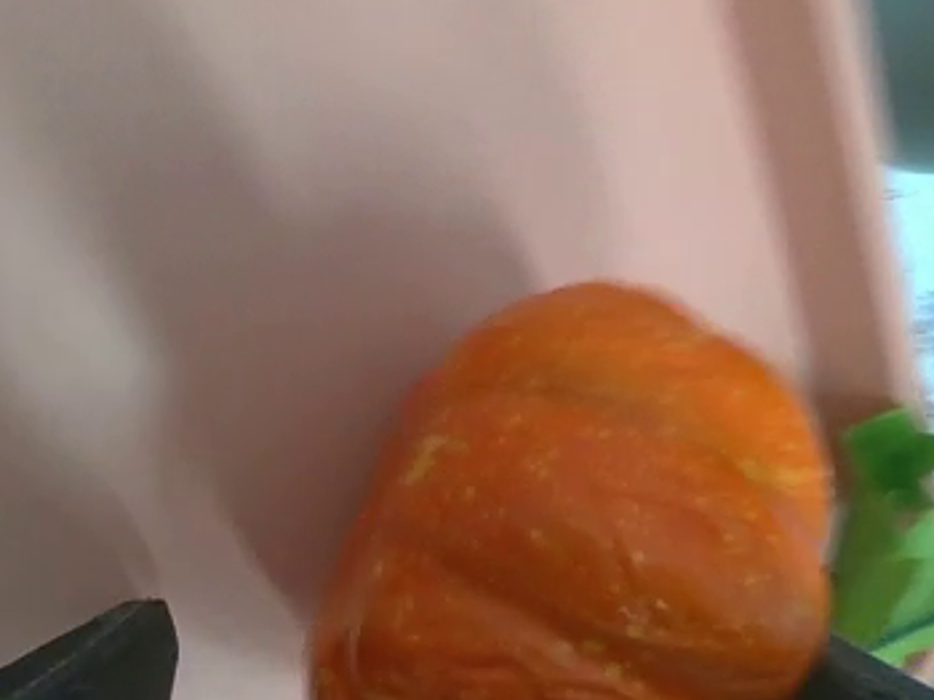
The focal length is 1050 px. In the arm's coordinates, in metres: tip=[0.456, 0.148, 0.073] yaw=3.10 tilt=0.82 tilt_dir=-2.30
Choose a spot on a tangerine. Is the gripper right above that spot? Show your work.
Tangerine: pixel (569, 591)
Where the gripper would land: (457, 633)
Gap right in the image ≈ -0.010 m, after correcting for the viewing angle (in raw pixels, the point is right of the landing spot)
Gap up in the image ≈ 0.020 m
Image right, in the arm's axes = (cos(yaw), sin(yaw)) = (cos(3.10), sin(3.10)) = (-0.999, 0.042)
Image up, in the arm's axes = (-sin(yaw), cos(yaw)) = (-0.042, -0.999)
Move = gap right · image right + gap up · image up = -0.010 · (-0.999, 0.042) + 0.020 · (-0.042, -0.999) = (0.009, -0.020) m
Goal = tip + move = (0.456, 0.148) + (0.009, -0.020) = (0.465, 0.128) m
Length of the move = √(0.009² + (-0.020)²) = 0.022 m
Lined up (within 0.02 m)? 0.022 ≥ 0.02, so no
